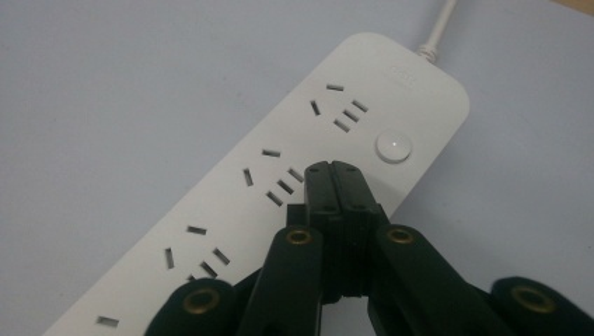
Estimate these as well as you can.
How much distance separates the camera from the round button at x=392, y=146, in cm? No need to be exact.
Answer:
Approximately 12 cm.
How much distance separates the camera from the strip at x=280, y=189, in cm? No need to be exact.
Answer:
Approximately 12 cm.
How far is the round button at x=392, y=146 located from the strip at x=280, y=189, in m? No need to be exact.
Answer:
0.05 m
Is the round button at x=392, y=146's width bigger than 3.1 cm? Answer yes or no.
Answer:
no
